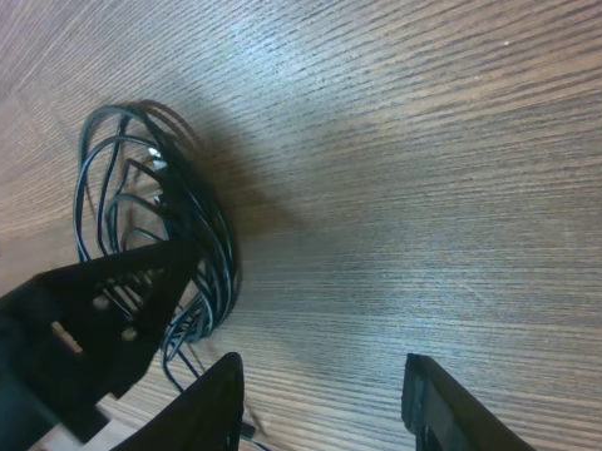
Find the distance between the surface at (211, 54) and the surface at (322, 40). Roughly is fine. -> 6 cm
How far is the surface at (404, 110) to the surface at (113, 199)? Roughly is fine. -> 21 cm
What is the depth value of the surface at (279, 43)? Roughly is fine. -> 17 cm
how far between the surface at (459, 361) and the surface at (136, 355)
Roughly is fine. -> 15 cm
